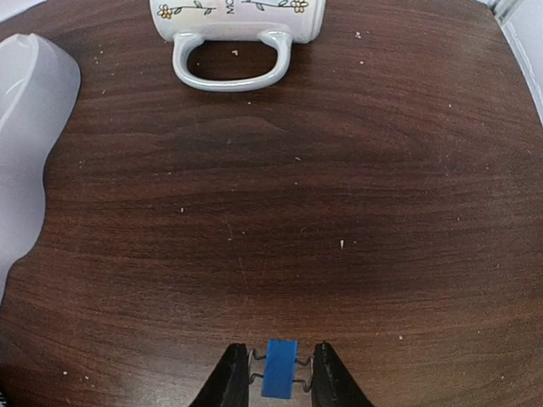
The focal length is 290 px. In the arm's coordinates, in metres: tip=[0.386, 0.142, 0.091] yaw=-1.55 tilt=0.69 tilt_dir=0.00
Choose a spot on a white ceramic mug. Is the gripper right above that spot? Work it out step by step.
White ceramic mug: at (238, 18)
Going straight down, the gripper lands at: (279, 344)
Error right in the image ~ -0.022 m
Error up in the image ~ 0.191 m
Image right, in the arm's axes = (cos(yaw), sin(yaw)) = (cos(-1.55), sin(-1.55)) = (0.021, -1.000)
Image up, in the arm's axes = (-sin(yaw), cos(yaw)) = (1.000, 0.021)
Move = error right * image right + error up * image up = -0.022 * (0.021, -1.000) + 0.191 * (1.000, 0.021) = (0.191, 0.026) m
New position = tip + move = (0.386, 0.142) + (0.191, 0.026) = (0.577, 0.168) m
Length of the move = sqrt(0.191**2 + 0.026**2) = 0.193 m
Lined up (within 0.02 m)? 0.193 >= 0.02, so no
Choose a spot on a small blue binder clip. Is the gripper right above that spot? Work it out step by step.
Small blue binder clip: at (280, 365)
Going straight down, the gripper lands at: (279, 344)
Error right in the image ~ 0.000 m
Error up in the image ~ -0.009 m
Image right, in the arm's axes = (cos(yaw), sin(yaw)) = (cos(-1.55), sin(-1.55)) = (0.021, -1.000)
Image up, in the arm's axes = (-sin(yaw), cos(yaw)) = (1.000, 0.021)
Move = error right * image right + error up * image up = 0.000 * (0.021, -1.000) + (-0.009) * (1.000, 0.021) = (-0.009, 0.000) m
New position = tip + move = (0.386, 0.142) + (-0.009, 0.000) = (0.377, 0.142) m
Length of the move = sqrt((-0.009)**2 + 0.000**2) = 0.009 m
Lined up (within 0.02 m)? 0.009 < 0.02, so yes
